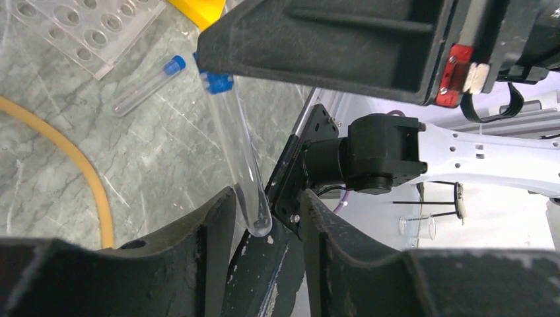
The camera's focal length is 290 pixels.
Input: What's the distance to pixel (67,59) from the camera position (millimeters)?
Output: Estimated at 206 mm.
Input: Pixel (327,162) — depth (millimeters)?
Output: Its depth is about 360 mm.
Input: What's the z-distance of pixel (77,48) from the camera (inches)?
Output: About 8.2 in from the camera.
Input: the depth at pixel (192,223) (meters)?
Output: I'd estimate 0.094 m.
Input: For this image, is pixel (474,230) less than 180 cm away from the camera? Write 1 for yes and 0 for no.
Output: 1
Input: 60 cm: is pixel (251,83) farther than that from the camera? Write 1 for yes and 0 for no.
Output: 0
